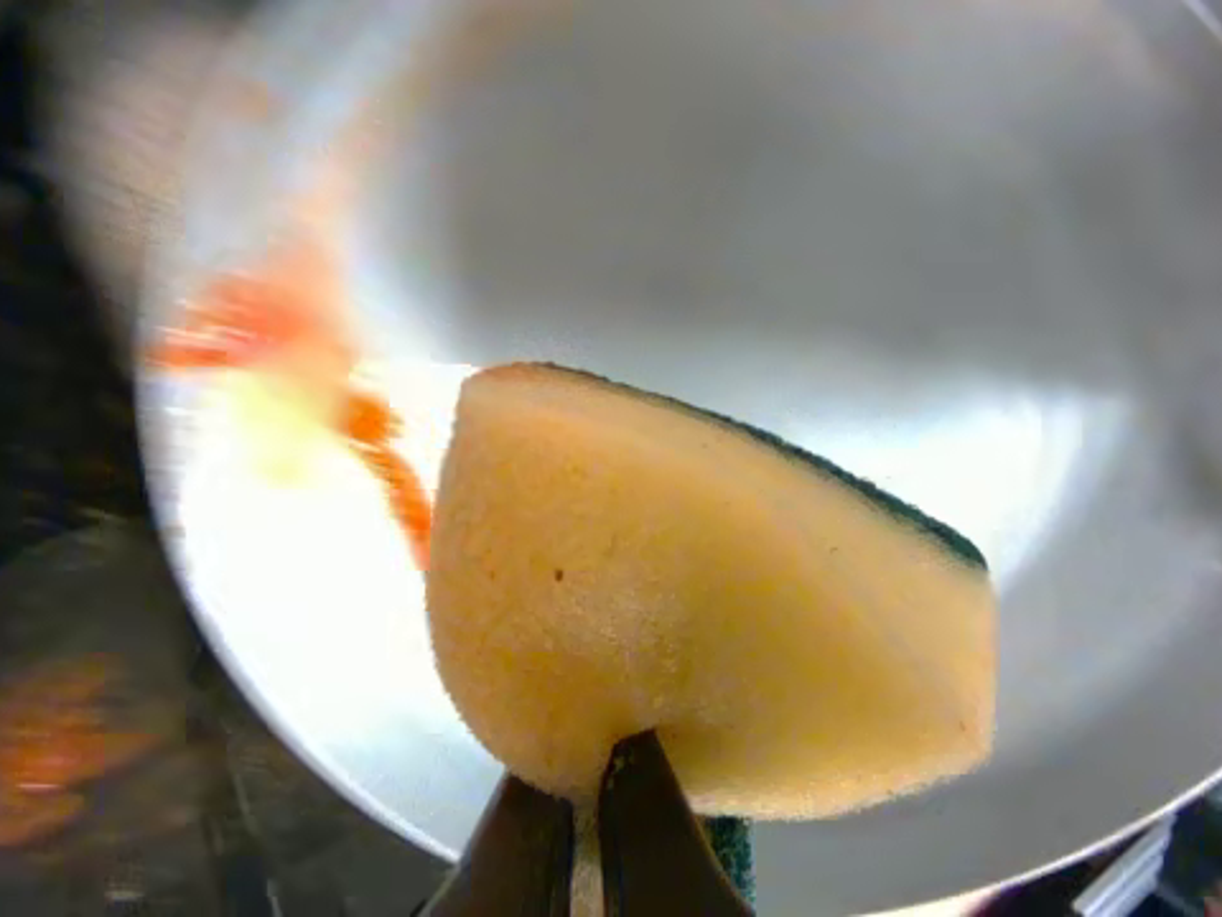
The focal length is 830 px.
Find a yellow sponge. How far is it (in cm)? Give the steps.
Position in the image: (709, 635)
Edges: (435, 553), (995, 684)
Size in pixels = √((995 − 435)² + (684 − 553)²) = 575 px
True size ≈ 5.9 cm
Distance from the camera = focal length × true size ÷ size in pixels = 830 × 5.9 ÷ 575 = 8.5 cm
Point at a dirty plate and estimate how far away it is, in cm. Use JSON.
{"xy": [849, 230], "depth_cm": 13.4}
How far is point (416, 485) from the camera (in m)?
0.14
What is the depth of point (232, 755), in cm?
15.3
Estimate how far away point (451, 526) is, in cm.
8.0
